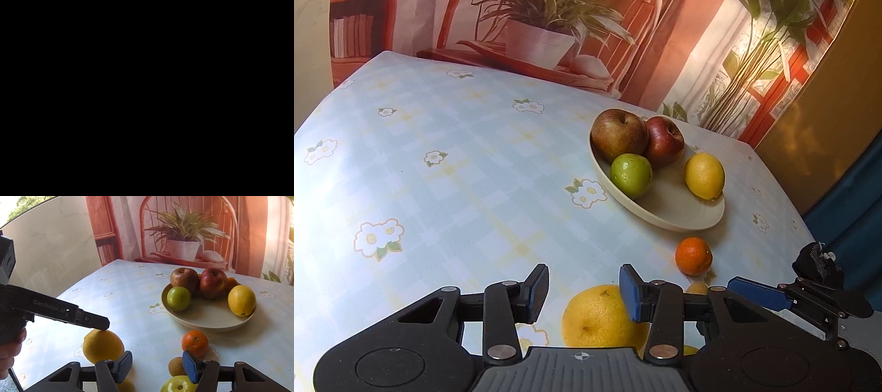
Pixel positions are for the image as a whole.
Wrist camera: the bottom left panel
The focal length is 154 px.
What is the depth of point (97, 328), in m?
0.17
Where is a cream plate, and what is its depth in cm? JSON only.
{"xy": [205, 320], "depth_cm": 26.5}
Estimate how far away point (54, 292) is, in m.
0.93
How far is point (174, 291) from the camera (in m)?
0.28
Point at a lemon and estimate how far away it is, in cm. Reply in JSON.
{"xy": [242, 300], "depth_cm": 23.3}
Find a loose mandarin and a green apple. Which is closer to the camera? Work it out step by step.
Loose mandarin: at (194, 342), depth ≈ 20.0 cm
Green apple: at (178, 298), depth ≈ 27.3 cm
Comparison: 20.0 < 27.3
Closer to the camera: loose mandarin
